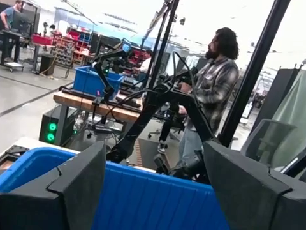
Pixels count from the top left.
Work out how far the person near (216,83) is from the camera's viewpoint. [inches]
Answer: About 65.3 inches
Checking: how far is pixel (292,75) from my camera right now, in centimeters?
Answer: About 276.2 centimeters
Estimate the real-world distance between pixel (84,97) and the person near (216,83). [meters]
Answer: About 1.130 meters
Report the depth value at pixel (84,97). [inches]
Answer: About 71.9 inches
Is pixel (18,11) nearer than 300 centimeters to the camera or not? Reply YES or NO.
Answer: NO
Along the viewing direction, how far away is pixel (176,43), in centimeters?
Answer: About 508.1 centimeters
